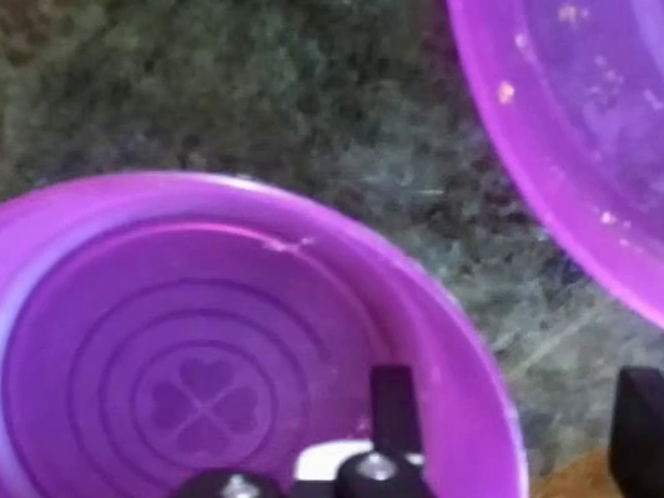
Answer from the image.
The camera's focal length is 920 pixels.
What's the range from the camera to the point at <396, 232>? A rough figure will do. -> 19 cm
How long would a straight line from the point at <159, 260> to the purple bowl at <202, 405> be? A rough figure will do. -> 3 cm
What's the z-distance of the purple bowl at <202, 405> from the camera? A rough figure will do. -> 20 cm
What is the depth value of the point at <249, 427>? A rough figure will do. -> 20 cm
The point at <136, 122> — depth? A rough figure will do. -> 18 cm
What depth would a depth sensor at the camera report for the point at <81, 378>? A rough figure will do. -> 19 cm
